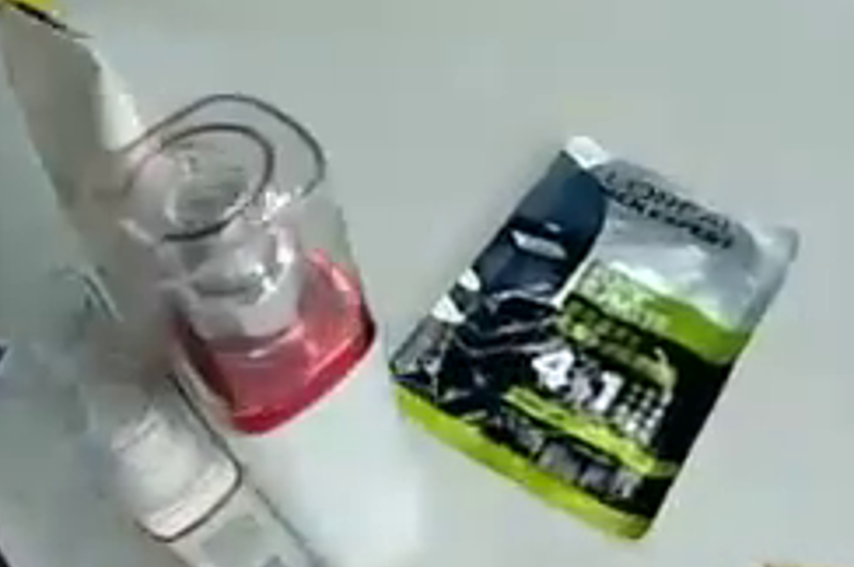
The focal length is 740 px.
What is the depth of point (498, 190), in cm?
33.5
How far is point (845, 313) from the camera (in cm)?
27.0
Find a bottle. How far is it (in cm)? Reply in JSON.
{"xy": [229, 211], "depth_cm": 11.1}
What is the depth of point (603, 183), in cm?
32.8
